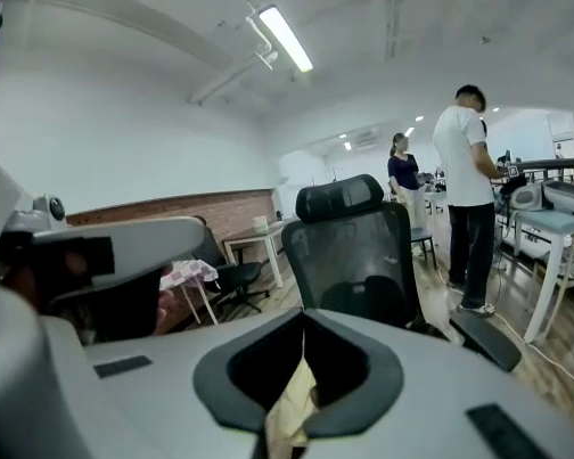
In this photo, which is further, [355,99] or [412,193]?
[355,99]

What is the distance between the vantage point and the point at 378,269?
57.5 cm

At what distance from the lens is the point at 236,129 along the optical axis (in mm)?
2622

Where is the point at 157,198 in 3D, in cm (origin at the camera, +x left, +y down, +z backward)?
(129.2, -29.7, -150.9)

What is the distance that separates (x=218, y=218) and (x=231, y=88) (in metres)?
1.965

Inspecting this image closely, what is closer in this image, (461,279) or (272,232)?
(461,279)

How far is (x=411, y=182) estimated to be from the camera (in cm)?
168.2

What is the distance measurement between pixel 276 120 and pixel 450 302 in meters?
3.889

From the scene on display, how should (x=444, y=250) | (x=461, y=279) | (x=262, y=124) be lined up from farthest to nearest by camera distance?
(x=262, y=124) → (x=444, y=250) → (x=461, y=279)

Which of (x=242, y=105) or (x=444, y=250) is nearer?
(x=444, y=250)

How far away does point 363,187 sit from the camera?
2.053 feet

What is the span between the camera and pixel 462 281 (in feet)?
3.200

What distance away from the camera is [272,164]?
11.258 feet

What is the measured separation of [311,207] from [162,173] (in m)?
1.723

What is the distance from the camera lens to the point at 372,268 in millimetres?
583

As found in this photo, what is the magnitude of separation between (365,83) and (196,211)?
11.430 feet

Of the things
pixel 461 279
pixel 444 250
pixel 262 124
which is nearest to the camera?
pixel 461 279

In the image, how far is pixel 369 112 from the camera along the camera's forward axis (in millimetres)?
2476

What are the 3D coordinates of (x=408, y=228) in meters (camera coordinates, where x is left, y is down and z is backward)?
(-0.470, -0.003, -0.569)

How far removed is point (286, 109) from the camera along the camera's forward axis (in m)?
3.014

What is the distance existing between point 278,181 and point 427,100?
3288 mm

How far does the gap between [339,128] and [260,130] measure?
1610 millimetres

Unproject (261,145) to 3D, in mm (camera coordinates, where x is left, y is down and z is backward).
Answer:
(539, -1685, -3239)
